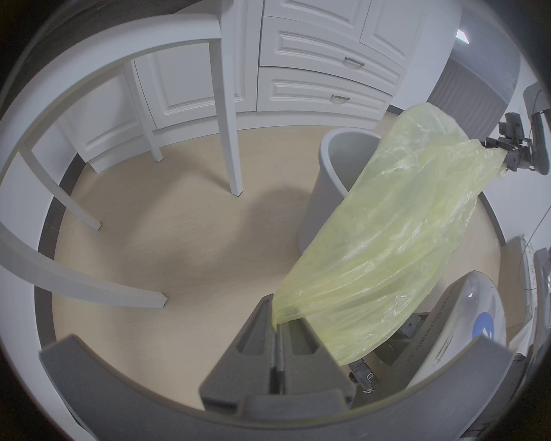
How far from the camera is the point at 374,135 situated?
0.211m

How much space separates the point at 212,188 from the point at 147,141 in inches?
12.23

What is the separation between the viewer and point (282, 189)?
1.424 feet

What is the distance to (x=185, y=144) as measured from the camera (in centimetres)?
51.0

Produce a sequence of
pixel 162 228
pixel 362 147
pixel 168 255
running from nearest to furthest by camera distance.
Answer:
pixel 362 147 → pixel 168 255 → pixel 162 228

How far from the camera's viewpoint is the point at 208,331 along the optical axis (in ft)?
0.793

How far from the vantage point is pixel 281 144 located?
21.75 inches

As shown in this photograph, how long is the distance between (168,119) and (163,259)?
49.8 centimetres

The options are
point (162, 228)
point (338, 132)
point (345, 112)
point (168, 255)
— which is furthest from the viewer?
point (345, 112)

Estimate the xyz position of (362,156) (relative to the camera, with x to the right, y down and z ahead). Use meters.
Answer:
(0.165, -0.123, 0.243)

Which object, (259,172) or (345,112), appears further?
(345,112)

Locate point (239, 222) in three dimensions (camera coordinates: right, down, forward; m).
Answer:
(-0.090, 0.003, 0.368)

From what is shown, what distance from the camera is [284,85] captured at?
1.479ft

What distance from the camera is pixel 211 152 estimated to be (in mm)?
493

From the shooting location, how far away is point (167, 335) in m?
0.220

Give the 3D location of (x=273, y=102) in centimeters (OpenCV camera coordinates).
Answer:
(-1.0, -47.8, 50.6)

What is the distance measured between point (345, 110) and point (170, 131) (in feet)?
2.673

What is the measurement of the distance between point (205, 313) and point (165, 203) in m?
0.318

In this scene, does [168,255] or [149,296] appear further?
[168,255]

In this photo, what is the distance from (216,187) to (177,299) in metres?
0.309

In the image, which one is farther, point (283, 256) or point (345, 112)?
point (345, 112)

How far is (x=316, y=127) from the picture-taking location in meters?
0.664

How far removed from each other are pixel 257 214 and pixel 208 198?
0.148 meters
